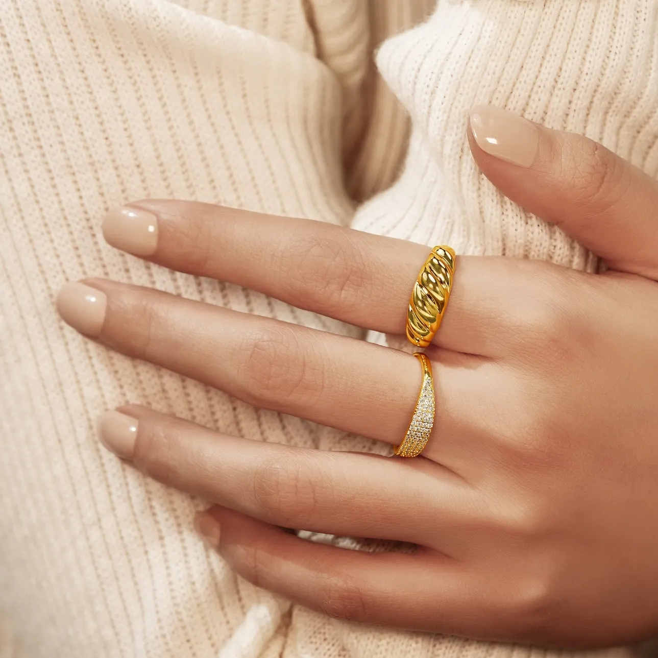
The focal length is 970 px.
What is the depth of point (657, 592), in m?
0.20
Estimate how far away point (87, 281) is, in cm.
19.4
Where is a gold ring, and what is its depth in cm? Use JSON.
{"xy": [420, 415], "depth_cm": 18.6}
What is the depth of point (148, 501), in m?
0.20
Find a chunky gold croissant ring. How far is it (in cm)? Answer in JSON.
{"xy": [430, 296], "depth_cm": 18.5}
